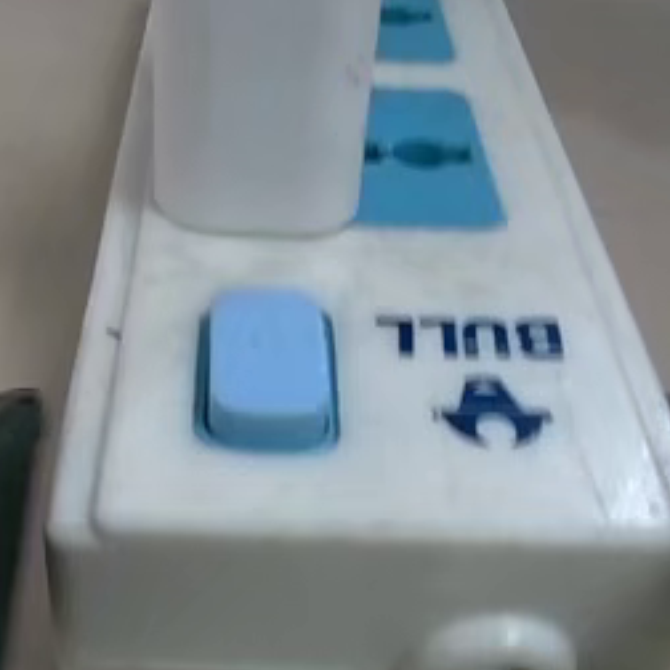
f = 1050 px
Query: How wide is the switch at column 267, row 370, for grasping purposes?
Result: 1.3 cm
